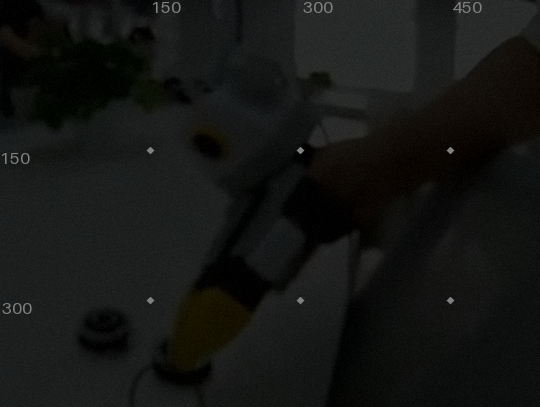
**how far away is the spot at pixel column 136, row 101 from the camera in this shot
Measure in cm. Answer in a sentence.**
I'd estimate 91.9 centimetres.

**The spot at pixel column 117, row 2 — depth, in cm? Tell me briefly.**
319.1 centimetres or so.

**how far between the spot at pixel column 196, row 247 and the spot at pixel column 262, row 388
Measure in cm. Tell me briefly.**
Roughly 23.1 centimetres.

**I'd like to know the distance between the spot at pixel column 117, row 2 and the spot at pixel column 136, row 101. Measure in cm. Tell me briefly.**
About 291.9 centimetres apart.

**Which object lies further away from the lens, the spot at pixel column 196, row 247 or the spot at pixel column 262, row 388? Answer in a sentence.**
My answer is the spot at pixel column 196, row 247.

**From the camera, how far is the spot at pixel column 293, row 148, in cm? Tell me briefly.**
About 25.0 centimetres.

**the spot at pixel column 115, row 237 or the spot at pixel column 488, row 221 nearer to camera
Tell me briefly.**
Should be the spot at pixel column 488, row 221.

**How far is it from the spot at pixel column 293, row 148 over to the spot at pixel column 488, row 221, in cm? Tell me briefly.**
Estimated: 15.3 centimetres.

